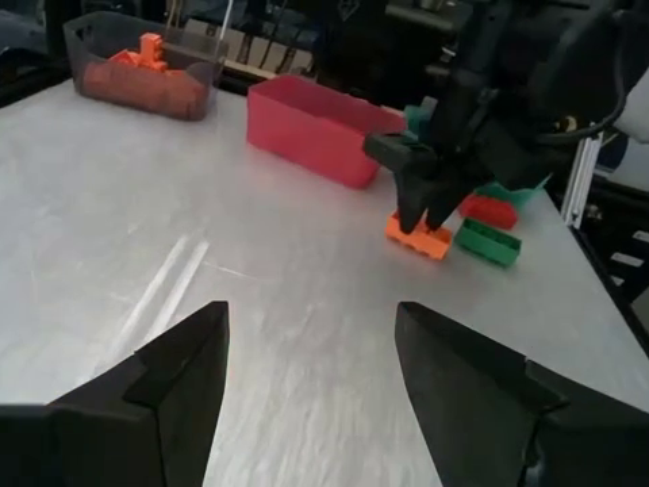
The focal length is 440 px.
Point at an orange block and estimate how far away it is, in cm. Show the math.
Position in the image: (418, 237)
Edge pixels: (387, 222), (450, 248)
Apparent size = √((450 - 387)² + (248 - 222)²) = 68 px
True size ≈ 6.5 cm
Depth = focal length × true size / apparent size = 440 × 6.5 / 68 = 42.1 cm
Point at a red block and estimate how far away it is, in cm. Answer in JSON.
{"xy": [490, 210], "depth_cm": 52.6}
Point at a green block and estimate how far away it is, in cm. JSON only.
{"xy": [486, 244], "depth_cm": 46.3}
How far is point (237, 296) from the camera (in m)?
0.354
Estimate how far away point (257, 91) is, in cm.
56.0
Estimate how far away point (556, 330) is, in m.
0.402
